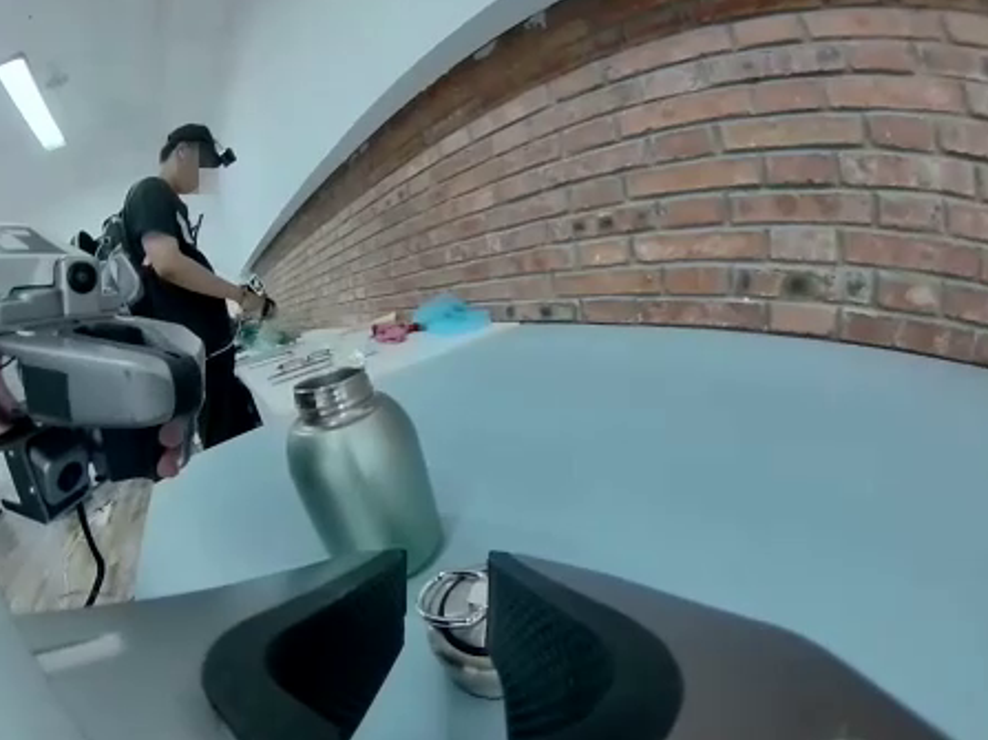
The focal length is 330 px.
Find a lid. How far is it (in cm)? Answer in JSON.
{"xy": [337, 392], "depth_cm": 15.2}
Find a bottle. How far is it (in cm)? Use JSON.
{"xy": [356, 464], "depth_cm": 15.7}
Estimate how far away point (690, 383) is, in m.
0.34
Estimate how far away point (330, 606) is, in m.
0.07
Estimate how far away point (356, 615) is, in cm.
7.6
